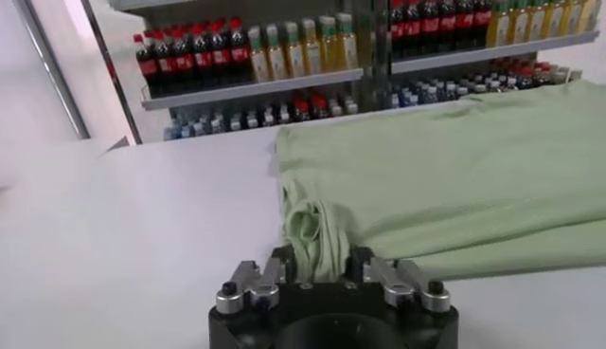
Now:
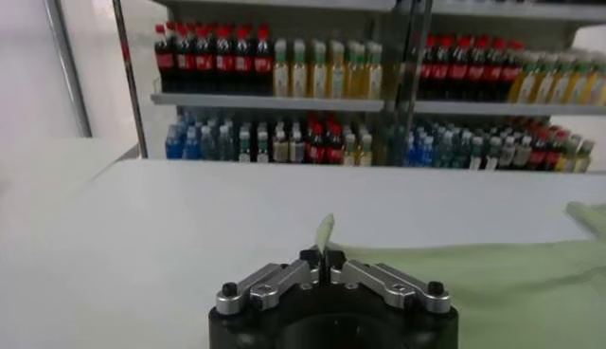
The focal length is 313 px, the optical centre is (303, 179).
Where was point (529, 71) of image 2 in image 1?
[503, 11]
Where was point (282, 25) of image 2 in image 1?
[255, 14]
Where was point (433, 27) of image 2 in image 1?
out of view
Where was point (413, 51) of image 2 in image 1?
[383, 13]
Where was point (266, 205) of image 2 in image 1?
[233, 158]
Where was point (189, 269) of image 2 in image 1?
[166, 210]
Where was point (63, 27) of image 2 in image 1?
[52, 56]
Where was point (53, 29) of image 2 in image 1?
[43, 60]
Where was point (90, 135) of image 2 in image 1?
hidden
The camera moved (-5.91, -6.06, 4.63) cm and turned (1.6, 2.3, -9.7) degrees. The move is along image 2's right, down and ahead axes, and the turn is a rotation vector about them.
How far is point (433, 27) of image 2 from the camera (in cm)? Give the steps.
In image 1: out of view, so can't triangulate
Estimated depth ≈ 138.5 cm
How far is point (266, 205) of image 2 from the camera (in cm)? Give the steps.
In image 1: (233, 158)
Lens distortion: small
With the camera's turn undone = (233, 158) rotated by (-1.6, -2.3, 9.7) degrees = (224, 154)
Disparity in y = 154 - 205 = -51 px
Pixels from centre = 154 - 179 = -25 px
Depth = (focal length × move down - pixels from centre × move ahead) / disparity = (313 × (-6.06) - (-25) × 4.63) / (-51) = (-1896.78 - (-115.75)) / (-51) = -1781.03 / (-51) = 34.9 cm
